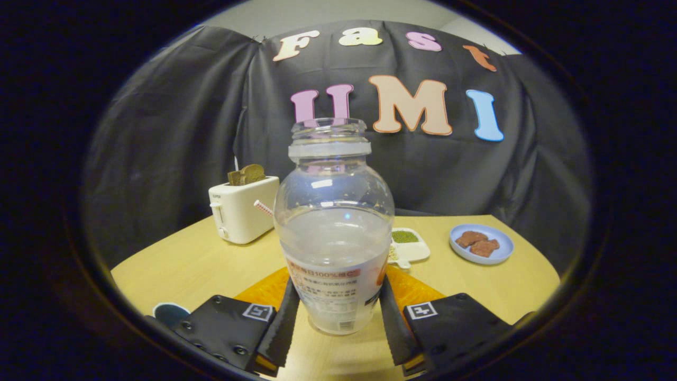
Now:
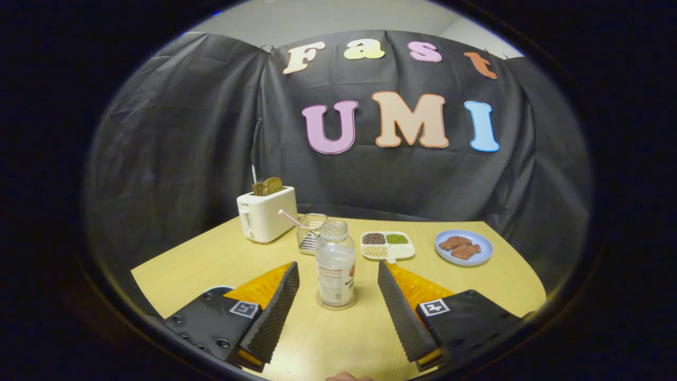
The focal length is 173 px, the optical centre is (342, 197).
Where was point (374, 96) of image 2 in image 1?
[371, 79]
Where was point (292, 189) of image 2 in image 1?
[275, 179]
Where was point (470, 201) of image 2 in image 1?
[476, 194]
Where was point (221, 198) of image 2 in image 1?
[199, 194]
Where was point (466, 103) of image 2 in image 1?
[468, 92]
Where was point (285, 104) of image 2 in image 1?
[274, 91]
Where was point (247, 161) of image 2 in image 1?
[229, 152]
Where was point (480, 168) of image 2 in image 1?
[485, 158]
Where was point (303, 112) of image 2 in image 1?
[292, 98]
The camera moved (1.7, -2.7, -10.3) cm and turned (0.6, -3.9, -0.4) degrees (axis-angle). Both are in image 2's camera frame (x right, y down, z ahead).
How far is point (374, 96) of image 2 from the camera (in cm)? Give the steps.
Match in image 1: (371, 79)
Lens distortion: too large to triangulate
Estimated depth ≈ 67.9 cm
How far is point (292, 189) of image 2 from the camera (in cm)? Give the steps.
Match in image 1: (275, 179)
Lens distortion: small
With the camera's turn undone = (275, 179) rotated by (-0.6, 3.9, 0.4) degrees = (288, 181)
Parallax in y = 181 - 189 = -8 px, too small to triangulate
Estimated depth ≈ 60.8 cm
